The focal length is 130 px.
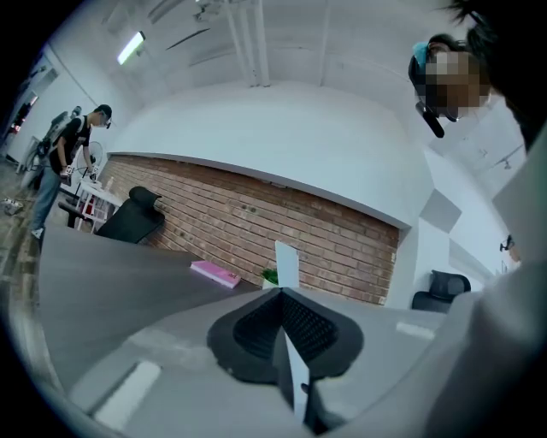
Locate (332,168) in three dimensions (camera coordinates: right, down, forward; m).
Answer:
(0.354, -0.346, 0.766)

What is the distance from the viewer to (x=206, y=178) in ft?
3.175

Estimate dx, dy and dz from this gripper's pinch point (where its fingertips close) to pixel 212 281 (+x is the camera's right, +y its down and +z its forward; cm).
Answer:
(-30.2, 21.3, 40.6)

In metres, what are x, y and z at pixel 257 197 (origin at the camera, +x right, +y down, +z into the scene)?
(-0.139, -0.175, 0.886)

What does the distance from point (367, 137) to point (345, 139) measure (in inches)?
9.68

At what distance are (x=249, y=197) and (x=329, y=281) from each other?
0.765m

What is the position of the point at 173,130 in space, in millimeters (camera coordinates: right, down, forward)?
(-1216, -1069, 1064)

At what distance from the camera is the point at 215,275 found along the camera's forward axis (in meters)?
0.550

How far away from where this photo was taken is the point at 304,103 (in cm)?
101.9

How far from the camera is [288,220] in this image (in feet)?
2.712

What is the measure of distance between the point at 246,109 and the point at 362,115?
1.183 m

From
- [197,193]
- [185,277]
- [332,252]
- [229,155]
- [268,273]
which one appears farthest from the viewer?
[197,193]

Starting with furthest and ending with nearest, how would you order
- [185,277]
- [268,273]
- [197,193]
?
[197,193] → [268,273] → [185,277]

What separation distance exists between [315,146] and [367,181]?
434mm

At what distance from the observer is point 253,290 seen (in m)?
0.618

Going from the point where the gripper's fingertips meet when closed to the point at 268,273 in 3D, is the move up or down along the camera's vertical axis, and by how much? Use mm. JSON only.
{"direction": "down", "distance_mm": 187}

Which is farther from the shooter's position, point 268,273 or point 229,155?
point 229,155

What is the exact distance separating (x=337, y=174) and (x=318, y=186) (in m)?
0.169

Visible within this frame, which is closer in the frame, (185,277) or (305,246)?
(185,277)

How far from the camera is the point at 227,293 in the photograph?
462 millimetres

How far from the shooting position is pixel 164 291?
26.9 cm

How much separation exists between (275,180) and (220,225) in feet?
1.600

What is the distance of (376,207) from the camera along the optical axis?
67.7 centimetres

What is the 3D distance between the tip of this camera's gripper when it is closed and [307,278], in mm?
691

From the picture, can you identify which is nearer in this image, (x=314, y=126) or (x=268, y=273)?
(x=268, y=273)

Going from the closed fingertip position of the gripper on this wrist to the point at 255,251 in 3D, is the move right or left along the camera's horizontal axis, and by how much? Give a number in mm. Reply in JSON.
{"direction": "left", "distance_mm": 147}

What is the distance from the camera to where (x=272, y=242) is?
792mm
